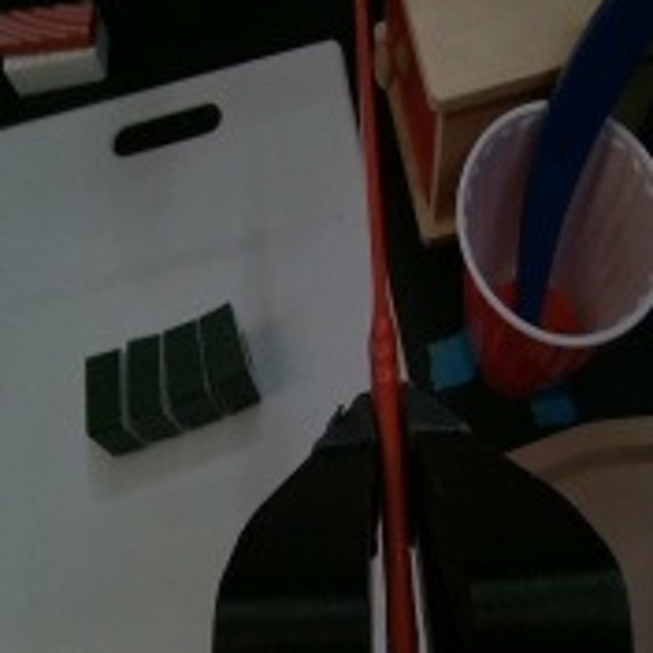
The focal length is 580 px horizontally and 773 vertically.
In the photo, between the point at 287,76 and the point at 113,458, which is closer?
the point at 113,458

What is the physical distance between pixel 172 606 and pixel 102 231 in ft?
0.643

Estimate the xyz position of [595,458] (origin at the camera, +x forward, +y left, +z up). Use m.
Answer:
(0.317, -0.152, -0.056)

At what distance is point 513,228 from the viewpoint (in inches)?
12.87

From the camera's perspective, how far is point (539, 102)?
27.5 cm

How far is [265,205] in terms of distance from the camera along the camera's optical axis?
0.400 metres

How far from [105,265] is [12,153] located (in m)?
0.108

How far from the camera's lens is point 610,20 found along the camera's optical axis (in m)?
0.233

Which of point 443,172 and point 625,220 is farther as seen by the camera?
point 443,172

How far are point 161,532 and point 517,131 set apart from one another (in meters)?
0.250

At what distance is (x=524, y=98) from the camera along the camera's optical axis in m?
0.302

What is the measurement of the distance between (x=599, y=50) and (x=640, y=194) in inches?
2.41

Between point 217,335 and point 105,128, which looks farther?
point 105,128

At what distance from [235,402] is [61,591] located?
12.2cm

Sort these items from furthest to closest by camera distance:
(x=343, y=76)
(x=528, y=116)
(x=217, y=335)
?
(x=343, y=76)
(x=217, y=335)
(x=528, y=116)

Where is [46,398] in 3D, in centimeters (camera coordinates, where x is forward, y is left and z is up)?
(36.5, 17.2, -3.4)

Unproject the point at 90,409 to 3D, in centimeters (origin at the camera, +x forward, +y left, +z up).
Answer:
(32.2, 12.8, -3.4)

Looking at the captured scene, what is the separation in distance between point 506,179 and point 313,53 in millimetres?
202

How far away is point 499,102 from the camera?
301 millimetres

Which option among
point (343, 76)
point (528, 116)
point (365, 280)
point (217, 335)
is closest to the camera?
point (528, 116)

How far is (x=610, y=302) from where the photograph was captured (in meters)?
0.299

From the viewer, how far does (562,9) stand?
29.3cm

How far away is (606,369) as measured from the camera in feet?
1.128
